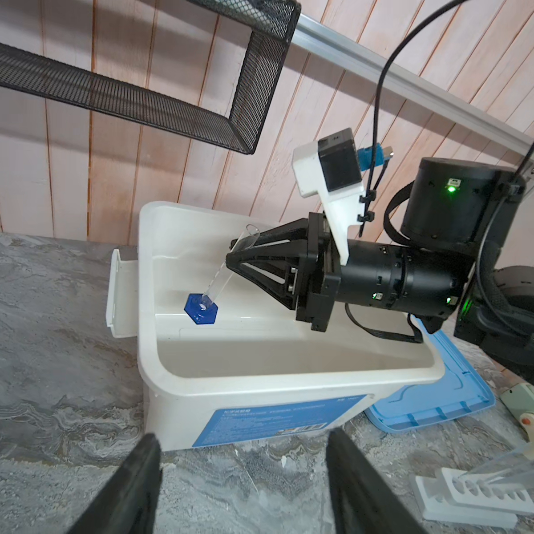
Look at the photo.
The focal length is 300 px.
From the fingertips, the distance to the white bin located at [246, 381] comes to one hundred thirty-nine millimetres.
